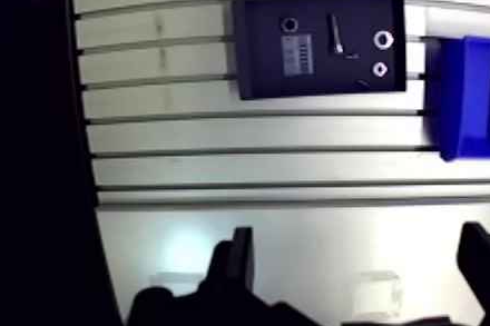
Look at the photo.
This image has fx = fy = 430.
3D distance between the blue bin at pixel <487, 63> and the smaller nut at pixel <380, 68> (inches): 6
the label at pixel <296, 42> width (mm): 36
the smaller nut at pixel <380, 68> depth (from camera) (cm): 52
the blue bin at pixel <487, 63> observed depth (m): 0.52
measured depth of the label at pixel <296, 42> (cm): 51
